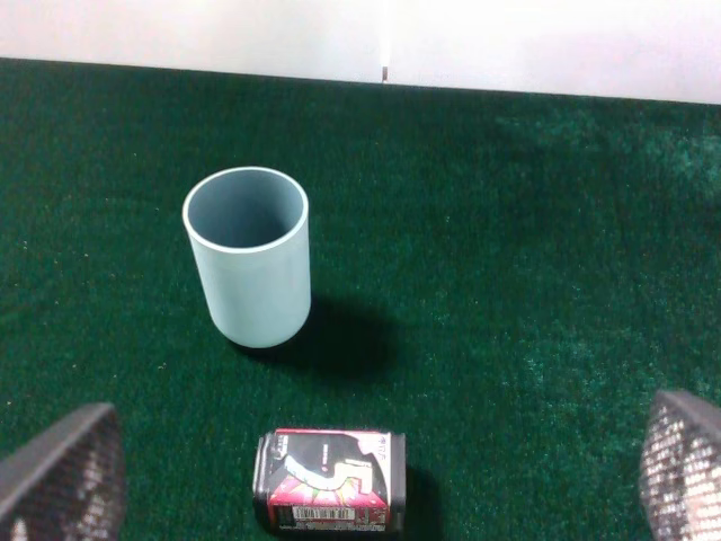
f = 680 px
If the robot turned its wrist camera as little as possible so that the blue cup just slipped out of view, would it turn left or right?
right
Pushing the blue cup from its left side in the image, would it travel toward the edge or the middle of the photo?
the middle
